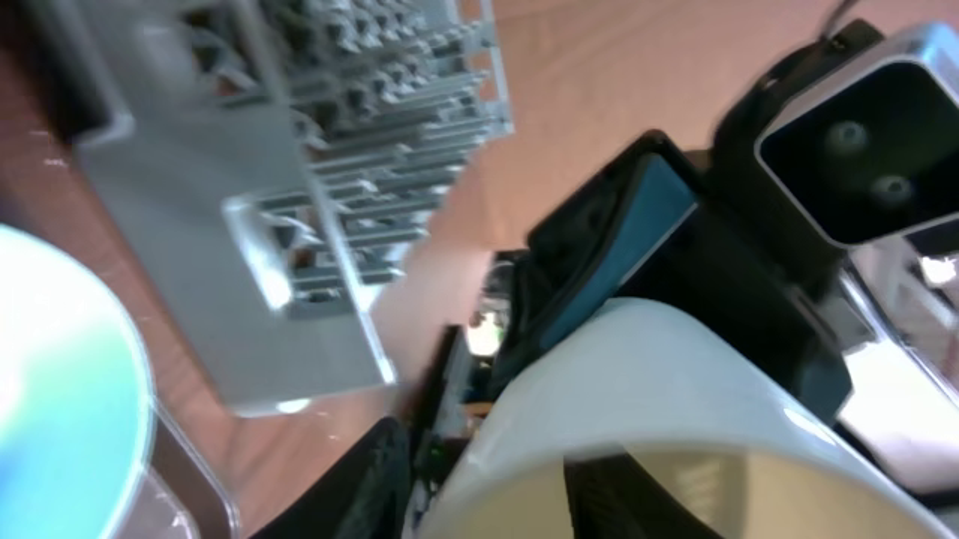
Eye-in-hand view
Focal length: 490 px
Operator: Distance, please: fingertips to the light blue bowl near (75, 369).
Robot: The Euclidean distance from the gripper fingertips to the light blue bowl is 15.2 centimetres.
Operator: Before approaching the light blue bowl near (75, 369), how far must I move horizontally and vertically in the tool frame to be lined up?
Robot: The sideways and vertical offset from the gripper's axis to the light blue bowl near (75, 369) is 13.7 centimetres to the left and 2.9 centimetres down.
